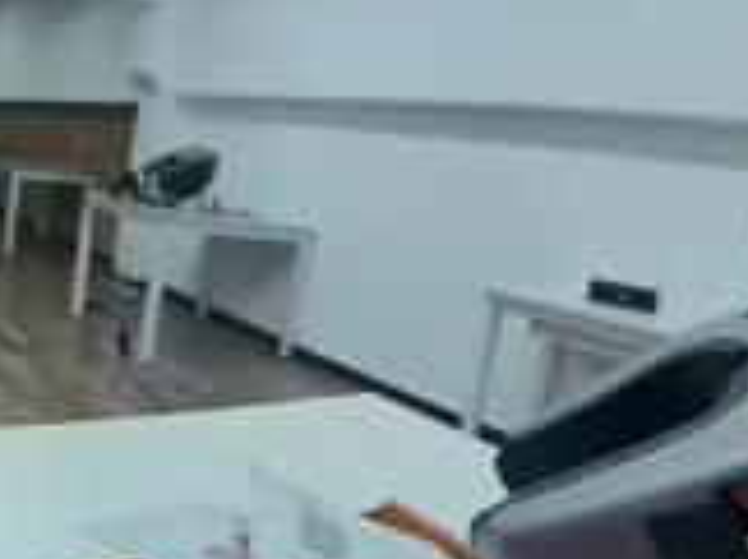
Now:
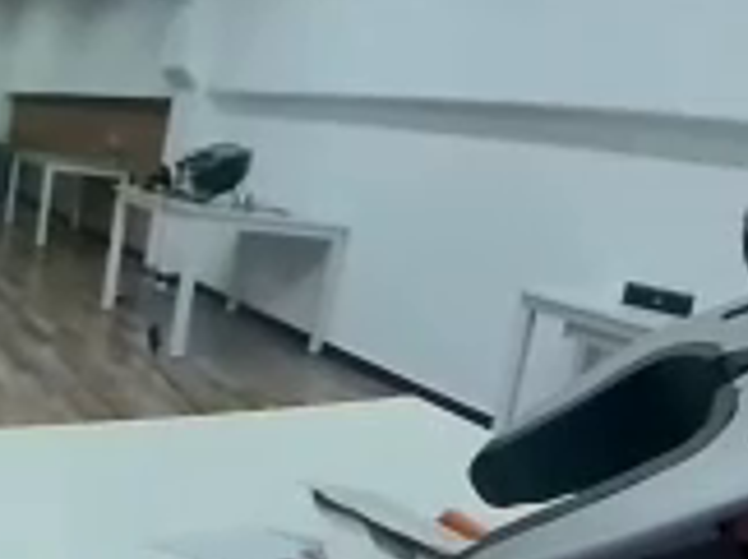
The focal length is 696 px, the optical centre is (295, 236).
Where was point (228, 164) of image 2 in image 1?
[195, 168]
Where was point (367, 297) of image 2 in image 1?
[335, 299]
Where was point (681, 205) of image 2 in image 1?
[643, 201]
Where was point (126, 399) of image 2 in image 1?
[95, 404]
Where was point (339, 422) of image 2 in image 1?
[307, 421]
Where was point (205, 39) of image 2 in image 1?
[171, 43]
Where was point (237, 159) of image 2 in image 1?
[204, 163]
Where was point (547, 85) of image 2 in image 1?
[511, 85]
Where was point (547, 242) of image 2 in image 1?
[512, 241]
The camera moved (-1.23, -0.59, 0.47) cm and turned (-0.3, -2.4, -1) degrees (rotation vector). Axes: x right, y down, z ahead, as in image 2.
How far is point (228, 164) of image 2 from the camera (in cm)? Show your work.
Match in image 1: (195, 168)
Lens distortion: small
Corrected for the turn = (195, 168) rotated by (0.3, 2.4, 1) degrees = (226, 163)
Disparity in x = 226 - 228 = -2 px, too small to triangulate
Depth ≈ 354.8 cm
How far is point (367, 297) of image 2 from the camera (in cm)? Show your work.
Match in image 1: (335, 299)
Lens distortion: small
Corrected for the turn = (335, 299) rotated by (0.3, 2.4, 1) degrees = (363, 296)
Disparity in x = 363 - 367 = -4 px, too small to triangulate
Depth ≈ 355.8 cm
